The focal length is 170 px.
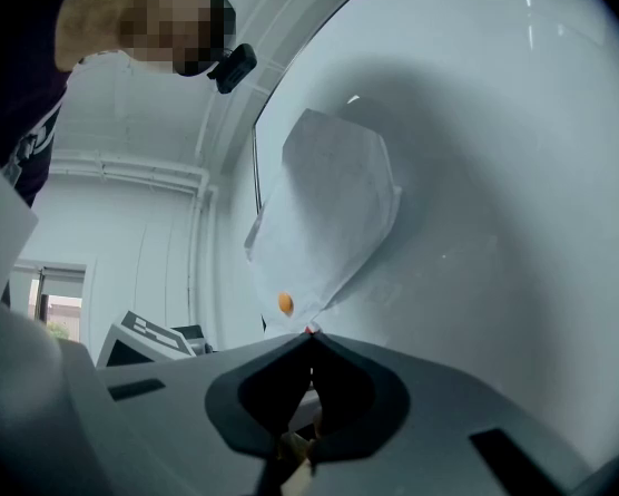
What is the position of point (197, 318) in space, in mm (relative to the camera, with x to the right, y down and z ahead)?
(-1110, 690, 1417)

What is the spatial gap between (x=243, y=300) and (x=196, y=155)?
1.803 meters

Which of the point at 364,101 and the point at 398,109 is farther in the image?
the point at 364,101

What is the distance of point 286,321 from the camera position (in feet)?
0.752

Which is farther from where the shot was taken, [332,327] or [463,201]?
[332,327]

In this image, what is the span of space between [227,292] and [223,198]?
1.324 metres

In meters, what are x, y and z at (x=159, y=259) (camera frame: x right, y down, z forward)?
(-1.571, 0.109, 1.427)

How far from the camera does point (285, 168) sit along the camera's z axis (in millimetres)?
243

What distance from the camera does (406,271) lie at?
0.111 metres

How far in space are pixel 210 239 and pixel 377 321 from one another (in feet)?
6.888

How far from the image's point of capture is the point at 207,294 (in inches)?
61.29

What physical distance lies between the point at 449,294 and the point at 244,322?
1458mm

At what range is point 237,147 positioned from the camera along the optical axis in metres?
2.165

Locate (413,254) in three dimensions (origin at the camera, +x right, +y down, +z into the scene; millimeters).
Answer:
(74, 4, 108)

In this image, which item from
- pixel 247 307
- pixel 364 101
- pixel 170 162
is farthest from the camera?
pixel 170 162

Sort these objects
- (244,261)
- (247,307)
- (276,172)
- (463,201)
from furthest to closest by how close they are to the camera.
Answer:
(244,261), (247,307), (276,172), (463,201)

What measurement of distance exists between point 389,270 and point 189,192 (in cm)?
248.6

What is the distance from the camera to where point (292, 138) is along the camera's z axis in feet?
0.695

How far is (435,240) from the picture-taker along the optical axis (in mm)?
97

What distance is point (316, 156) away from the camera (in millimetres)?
182

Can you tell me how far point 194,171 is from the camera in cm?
165.8

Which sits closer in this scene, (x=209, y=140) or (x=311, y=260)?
(x=311, y=260)

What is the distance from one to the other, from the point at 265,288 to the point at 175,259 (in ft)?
6.034
